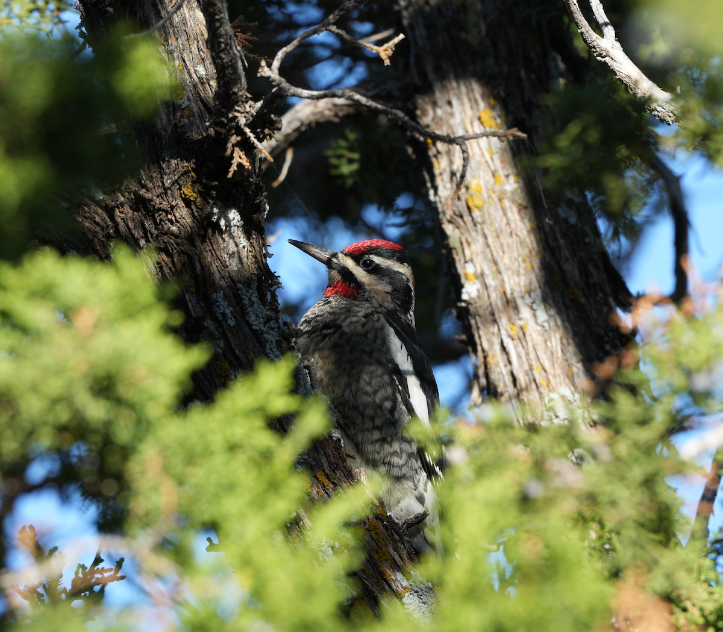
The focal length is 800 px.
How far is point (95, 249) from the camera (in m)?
0.255
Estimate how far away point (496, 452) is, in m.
0.341
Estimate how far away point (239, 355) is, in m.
0.261
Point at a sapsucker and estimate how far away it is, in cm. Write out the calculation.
Location: (375, 369)
Edges: (347, 248), (416, 547)
Size in the image = √((416 - 347)² + (547 - 248)²) = 307 px
Actual size ≈ 14.5 cm
Distance = focal length × actual size / size in the image = 800 × 14.5 / 307 = 37.8 cm
